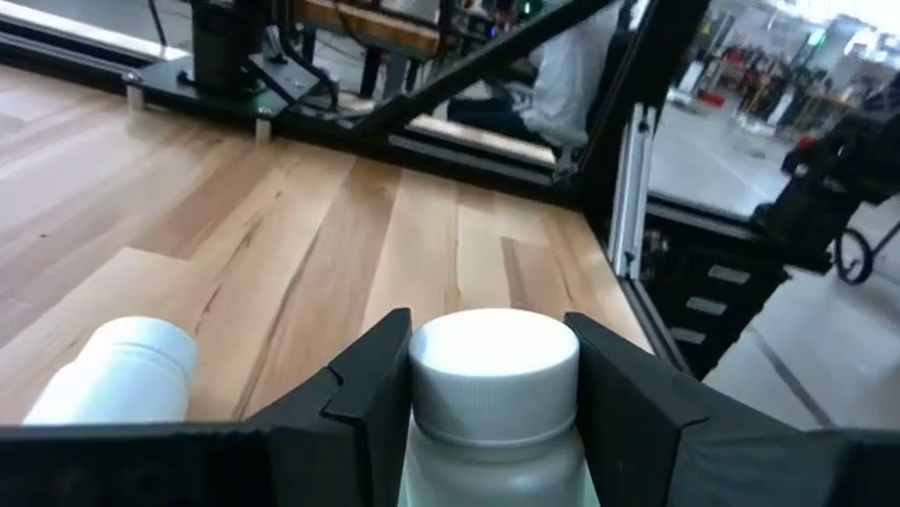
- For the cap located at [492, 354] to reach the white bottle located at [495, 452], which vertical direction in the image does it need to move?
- down
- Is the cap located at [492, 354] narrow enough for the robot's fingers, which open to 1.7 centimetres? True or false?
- false
